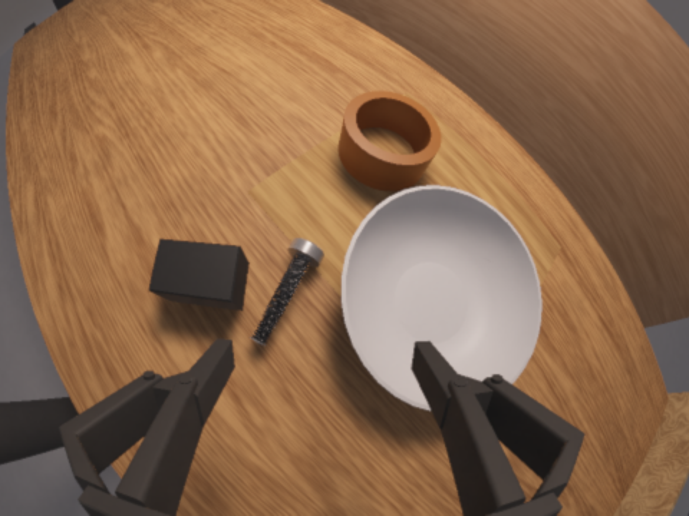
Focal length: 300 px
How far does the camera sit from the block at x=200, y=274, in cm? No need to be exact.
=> 20 cm
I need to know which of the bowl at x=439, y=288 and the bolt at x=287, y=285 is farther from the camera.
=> the bowl
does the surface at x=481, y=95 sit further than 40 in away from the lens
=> no
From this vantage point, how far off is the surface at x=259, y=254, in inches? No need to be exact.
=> 10 in
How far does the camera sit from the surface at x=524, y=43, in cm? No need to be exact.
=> 40 cm
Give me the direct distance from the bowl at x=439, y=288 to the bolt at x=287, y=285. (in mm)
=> 139 mm
